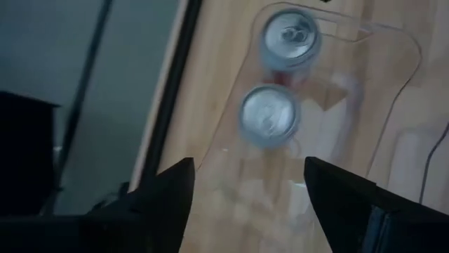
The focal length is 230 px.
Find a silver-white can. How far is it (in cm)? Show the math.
Location: (269, 113)
Edges: (269, 84), (269, 147)
Span in pixels = 147 - 84 = 63 px
Actual span ≈ 6.1 cm
Depth = focal length × actual span / span in pixels = 230 × 6.1 / 63 = 22.3 cm
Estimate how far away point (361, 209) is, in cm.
6.7
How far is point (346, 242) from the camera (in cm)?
7.4
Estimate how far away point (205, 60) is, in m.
0.365
